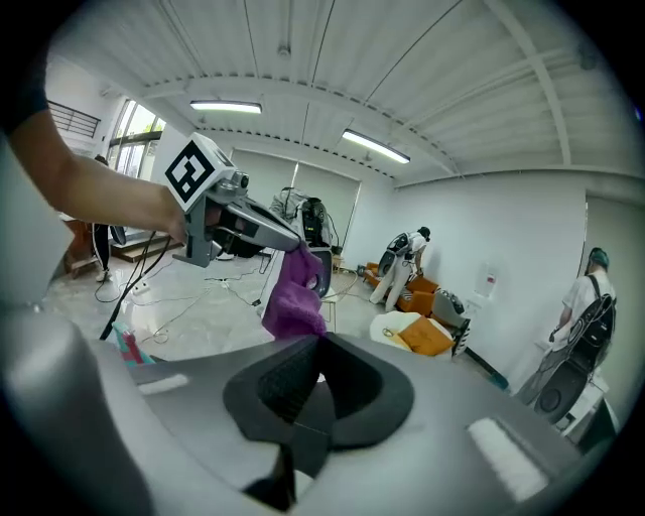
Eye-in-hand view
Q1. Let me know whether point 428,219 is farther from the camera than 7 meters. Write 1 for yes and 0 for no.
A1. 0

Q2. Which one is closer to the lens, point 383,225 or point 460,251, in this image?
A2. Point 460,251

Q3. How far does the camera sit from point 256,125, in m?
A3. 2.58 meters

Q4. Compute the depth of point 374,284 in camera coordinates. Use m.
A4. 3.48 meters

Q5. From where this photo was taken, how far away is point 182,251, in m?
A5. 0.18 meters

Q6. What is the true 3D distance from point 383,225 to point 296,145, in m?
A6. 3.29 meters

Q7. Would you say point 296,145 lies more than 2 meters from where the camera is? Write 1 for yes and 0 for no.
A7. 1

